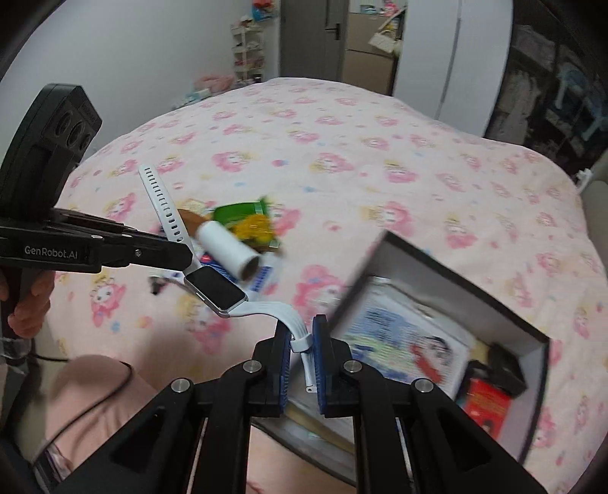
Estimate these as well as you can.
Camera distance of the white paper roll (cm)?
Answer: 29.7 centimetres
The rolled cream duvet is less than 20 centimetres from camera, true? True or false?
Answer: I can't see the rolled cream duvet here.
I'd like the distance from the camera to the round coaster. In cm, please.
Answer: I can't spot any round coaster.
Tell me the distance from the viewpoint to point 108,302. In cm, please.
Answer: 27.3 centimetres
